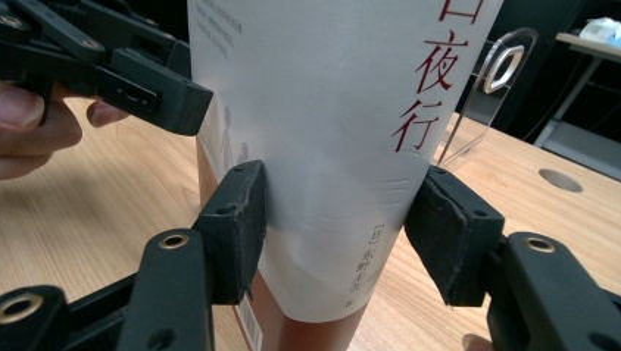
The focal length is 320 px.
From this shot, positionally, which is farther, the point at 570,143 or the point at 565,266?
the point at 570,143

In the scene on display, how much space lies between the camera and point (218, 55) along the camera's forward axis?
0.391 feet

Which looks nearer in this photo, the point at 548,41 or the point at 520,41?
the point at 520,41

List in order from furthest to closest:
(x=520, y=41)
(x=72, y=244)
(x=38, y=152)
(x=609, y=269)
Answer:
(x=520, y=41), (x=609, y=269), (x=72, y=244), (x=38, y=152)

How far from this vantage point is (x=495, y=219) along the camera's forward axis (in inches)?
2.88

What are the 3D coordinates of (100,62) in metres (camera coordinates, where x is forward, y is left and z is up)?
(0.125, 0.083, 0.045)

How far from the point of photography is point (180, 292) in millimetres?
55

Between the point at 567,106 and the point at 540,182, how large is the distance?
144.8 cm

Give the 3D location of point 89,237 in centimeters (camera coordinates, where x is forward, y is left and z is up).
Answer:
(20.3, 14.2, -4.0)

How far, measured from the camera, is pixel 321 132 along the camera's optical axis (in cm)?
6.8

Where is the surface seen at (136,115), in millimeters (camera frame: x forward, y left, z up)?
(135, 74, 26)

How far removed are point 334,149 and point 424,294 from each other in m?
0.186

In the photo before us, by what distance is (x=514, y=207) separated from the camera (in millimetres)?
326

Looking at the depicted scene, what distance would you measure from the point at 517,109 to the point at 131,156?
1619 mm

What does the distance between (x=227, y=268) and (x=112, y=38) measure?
166mm

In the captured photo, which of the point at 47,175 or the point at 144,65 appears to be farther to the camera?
the point at 47,175

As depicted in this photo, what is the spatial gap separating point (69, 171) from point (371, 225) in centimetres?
26.8

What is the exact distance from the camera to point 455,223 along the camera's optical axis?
7.7cm

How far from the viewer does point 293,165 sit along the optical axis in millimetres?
78

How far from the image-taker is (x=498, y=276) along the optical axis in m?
0.072

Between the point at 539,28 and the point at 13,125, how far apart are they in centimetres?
173.3

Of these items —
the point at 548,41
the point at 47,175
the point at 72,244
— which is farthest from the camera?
the point at 548,41

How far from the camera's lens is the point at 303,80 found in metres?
0.068
